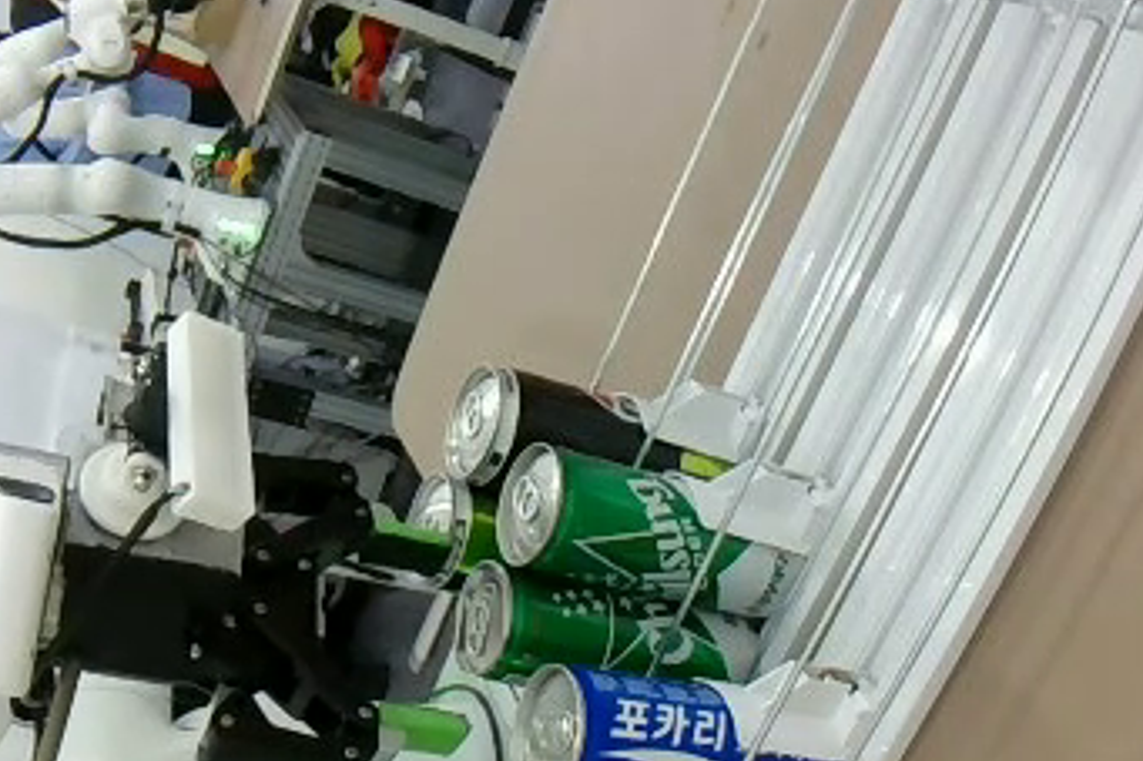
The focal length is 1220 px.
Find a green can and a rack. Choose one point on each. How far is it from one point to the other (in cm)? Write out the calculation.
Green can: pixel (618, 528), depth: about 49.1 cm
Rack: pixel (1034, 108), depth: about 46.5 cm
Gap in the image plane: about 25.0 cm
Depth gap = 49.1 - 46.5 = 2.6 cm
Total distance = sqrt(gap in the image plane^2 + depth gap^2) = sqrt(25.0^2 + 2.6^2) = 25.1 cm
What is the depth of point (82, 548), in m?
0.401
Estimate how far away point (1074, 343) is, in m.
0.430
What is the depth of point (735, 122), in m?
0.682
